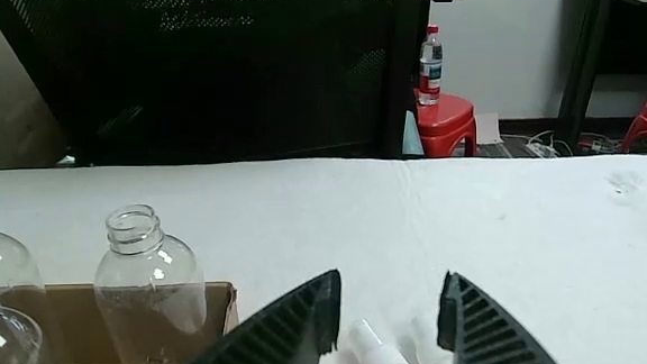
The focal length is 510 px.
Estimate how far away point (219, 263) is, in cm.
34.9
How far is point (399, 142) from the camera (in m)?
0.603
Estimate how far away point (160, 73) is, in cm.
55.1
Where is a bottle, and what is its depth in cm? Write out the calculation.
Pixel: (430, 56)
Edge pixels: (428, 105), (433, 25)
Size in the image = sqrt((433 - 428)^2 + (105 - 25)^2) = 80 px
True size: about 20.8 cm
Depth = focal length * true size / size in the image = 510 * 20.8 / 80 = 132.6 cm
